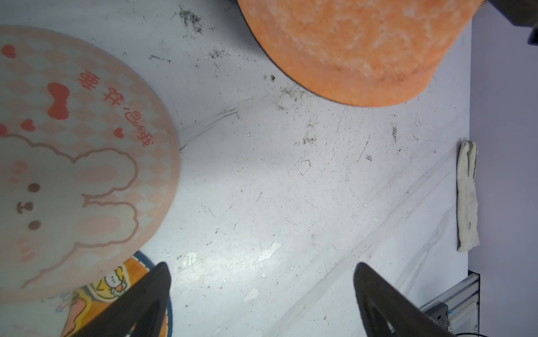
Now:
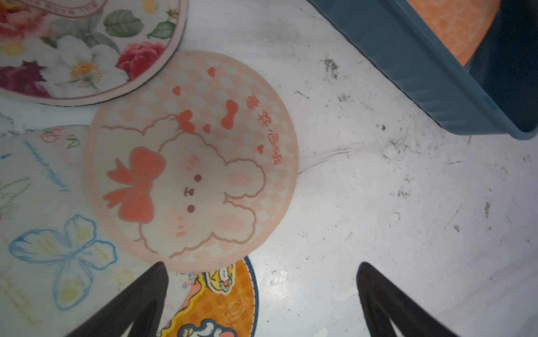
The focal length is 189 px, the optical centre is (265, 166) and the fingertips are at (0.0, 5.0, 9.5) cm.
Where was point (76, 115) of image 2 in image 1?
out of view
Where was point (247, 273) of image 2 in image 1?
[144, 268]
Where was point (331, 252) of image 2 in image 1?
[243, 217]
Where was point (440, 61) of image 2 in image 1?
out of view
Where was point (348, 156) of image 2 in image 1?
[238, 116]
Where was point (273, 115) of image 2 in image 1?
[124, 90]
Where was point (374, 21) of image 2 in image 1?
out of view
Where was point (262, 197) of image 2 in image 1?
[137, 186]
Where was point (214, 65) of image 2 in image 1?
[10, 41]
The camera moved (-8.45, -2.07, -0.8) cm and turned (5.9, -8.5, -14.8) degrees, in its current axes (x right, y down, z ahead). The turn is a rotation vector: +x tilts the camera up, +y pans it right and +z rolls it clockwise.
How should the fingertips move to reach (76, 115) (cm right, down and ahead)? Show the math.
Match in image 1: out of view, so can't triangulate
Depth by eye ≈ 13.9 cm
Right of the camera ≈ -14.0 cm
Down from the camera ≈ -3.5 cm
Offset = (right, down, depth) − fingertips = (-14.0, -3.5, 13.9) − (0.0, 5.0, 9.5) = (-14.0, -8.5, 4.4) cm
Would closing now pinch that exact spot? no
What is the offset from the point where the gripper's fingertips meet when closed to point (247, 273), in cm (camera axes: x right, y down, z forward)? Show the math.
Match in image 1: (144, 268)
Lens distortion: small
With the camera's turn undone = (144, 268) rotated by (-5.9, 8.5, 14.8) degrees = (152, 253)
Shift in x = 152 − 247 = -95 px
Pixels from centre = 152 − 265 = -113 px
Depth = (focal length × move right − pixels from centre × move ahead) ÷ shift = (189 × (-8.45) − (-113) × (-0.8)) ÷ (-95) = (-1597.05 − 90.4) ÷ (-95) = -1687.45 ÷ (-95) = 17.8 cm
Right of the camera ≈ -1.7 cm
Down from the camera ≈ 9.4 cm
Offset = (right, down, depth) − fingertips = (-1.7, 9.4, 17.8) − (0.0, 5.0, 9.5) = (-1.7, 4.4, 8.3) cm
Would closing now pinch that exact spot? no
